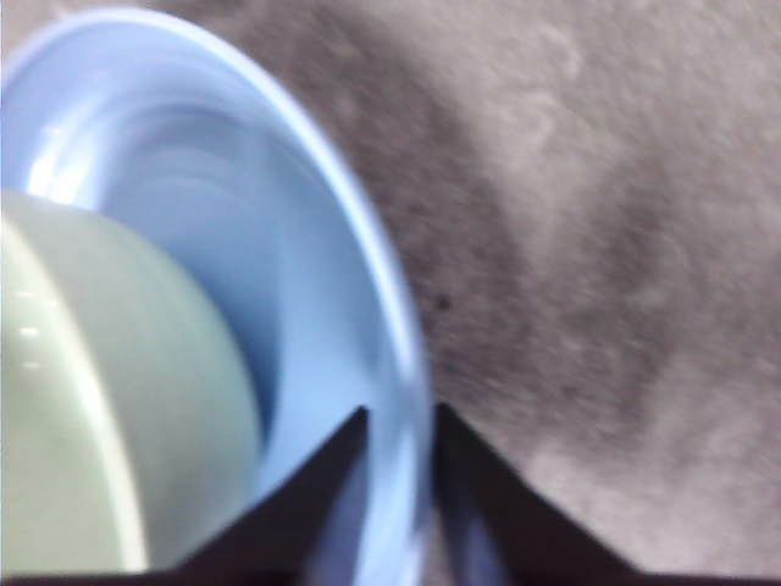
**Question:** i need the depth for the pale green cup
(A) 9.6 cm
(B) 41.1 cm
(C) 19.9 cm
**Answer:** A

